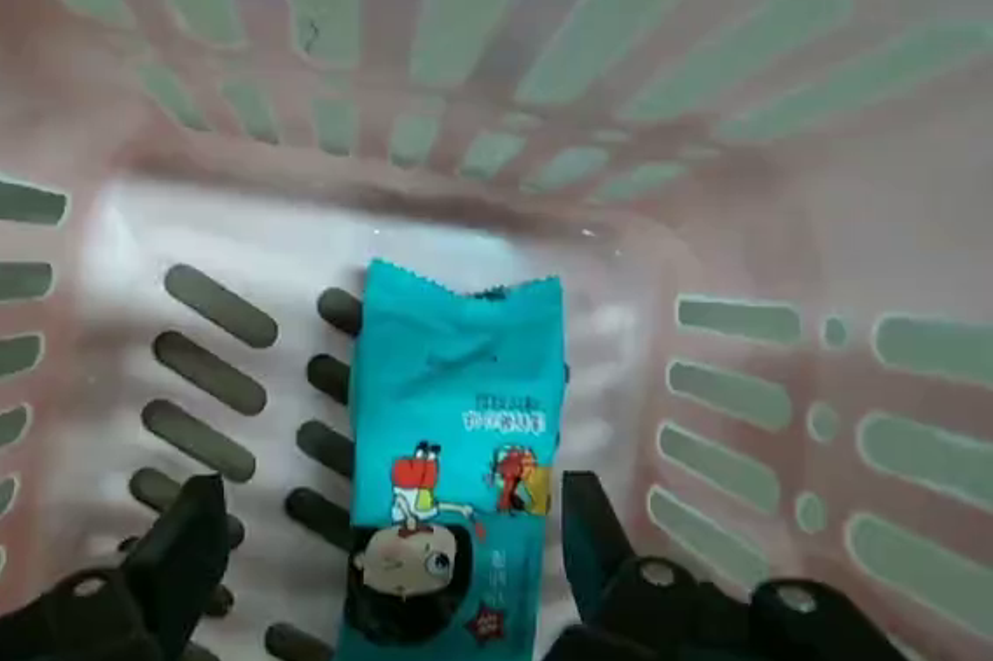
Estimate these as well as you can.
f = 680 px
Along the gripper's pointing direction, the teal packet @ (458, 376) lies ahead of the fingertips by 0.5 centimeters.
The planar move that aligns the end effector with the teal packet is 1.4 centimeters right and 2.5 centimeters up.
